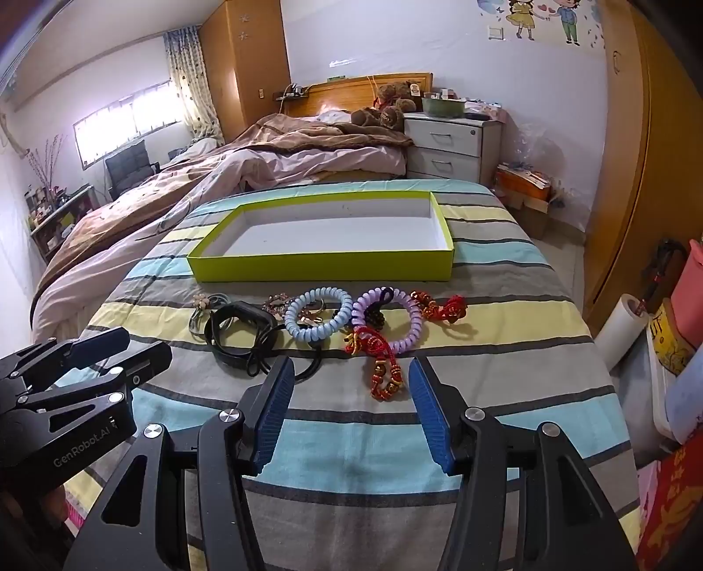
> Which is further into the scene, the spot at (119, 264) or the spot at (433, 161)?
the spot at (433, 161)
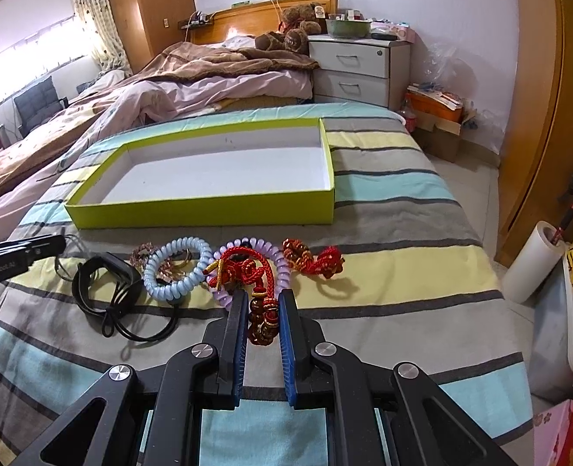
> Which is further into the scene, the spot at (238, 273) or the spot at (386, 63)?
the spot at (386, 63)
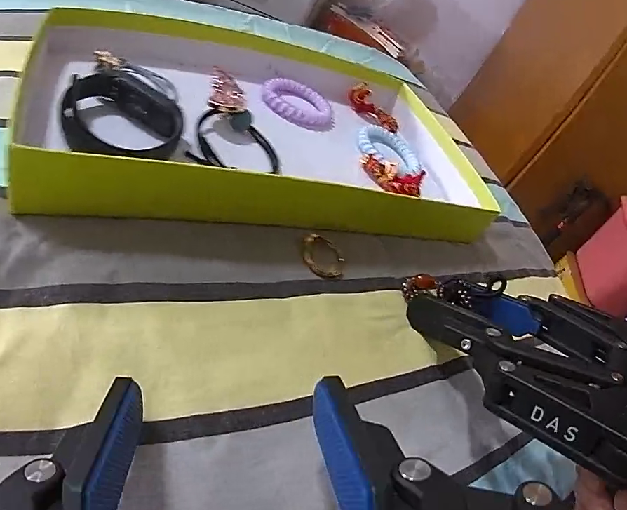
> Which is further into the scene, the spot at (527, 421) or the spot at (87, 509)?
the spot at (527, 421)
